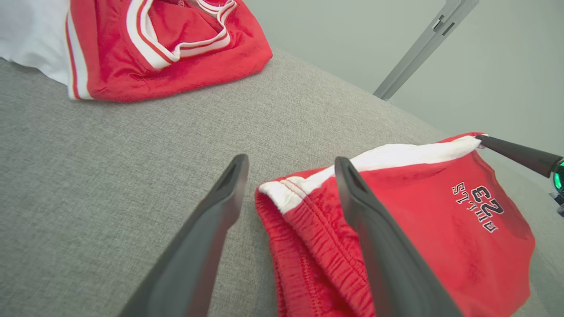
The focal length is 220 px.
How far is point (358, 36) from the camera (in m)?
0.553
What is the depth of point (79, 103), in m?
0.146
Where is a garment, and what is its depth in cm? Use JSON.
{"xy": [157, 49], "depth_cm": 16.5}
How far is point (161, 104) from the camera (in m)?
0.170
